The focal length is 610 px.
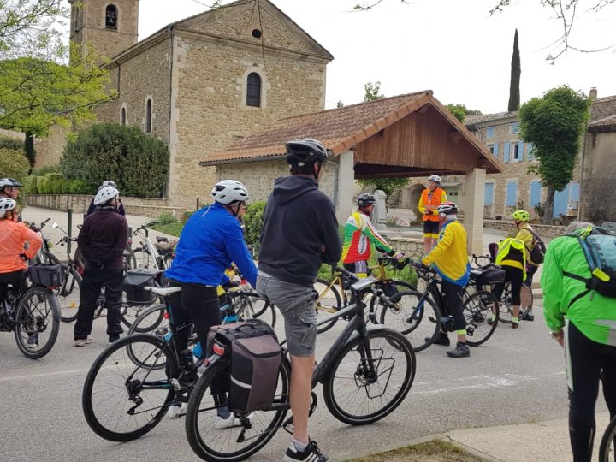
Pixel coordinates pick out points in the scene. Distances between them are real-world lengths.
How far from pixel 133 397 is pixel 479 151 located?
626 inches

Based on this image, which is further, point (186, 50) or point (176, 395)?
point (186, 50)

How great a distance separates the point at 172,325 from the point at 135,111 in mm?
31833

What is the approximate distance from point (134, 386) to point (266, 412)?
0.93m

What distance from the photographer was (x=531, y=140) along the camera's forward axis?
35.9 meters

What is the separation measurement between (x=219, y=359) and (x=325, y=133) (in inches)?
554

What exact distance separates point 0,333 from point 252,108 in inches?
1008

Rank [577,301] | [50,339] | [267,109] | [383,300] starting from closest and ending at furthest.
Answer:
[577,301]
[383,300]
[50,339]
[267,109]

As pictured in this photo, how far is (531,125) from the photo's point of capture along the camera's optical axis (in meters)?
35.4

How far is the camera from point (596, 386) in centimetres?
338

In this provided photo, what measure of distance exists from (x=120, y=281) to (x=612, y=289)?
5267mm

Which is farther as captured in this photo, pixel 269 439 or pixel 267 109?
pixel 267 109

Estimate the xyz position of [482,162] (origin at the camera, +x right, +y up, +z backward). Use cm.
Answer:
(534, 209, -1877)

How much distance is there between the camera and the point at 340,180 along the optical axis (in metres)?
15.9

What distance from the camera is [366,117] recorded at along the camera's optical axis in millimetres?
17038

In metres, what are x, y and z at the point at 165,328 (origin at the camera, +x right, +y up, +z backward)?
(-1.09, -0.75, -4.68)

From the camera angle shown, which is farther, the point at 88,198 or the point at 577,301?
the point at 88,198

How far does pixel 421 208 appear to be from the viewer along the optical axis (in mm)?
14425

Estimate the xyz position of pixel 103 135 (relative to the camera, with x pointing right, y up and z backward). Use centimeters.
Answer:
(-936, 438, -2802)

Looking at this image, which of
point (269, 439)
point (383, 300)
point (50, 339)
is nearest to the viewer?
point (269, 439)

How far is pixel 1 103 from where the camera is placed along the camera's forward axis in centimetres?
1315

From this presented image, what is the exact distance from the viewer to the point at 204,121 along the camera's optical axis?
3059cm

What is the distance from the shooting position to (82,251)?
6.73 meters
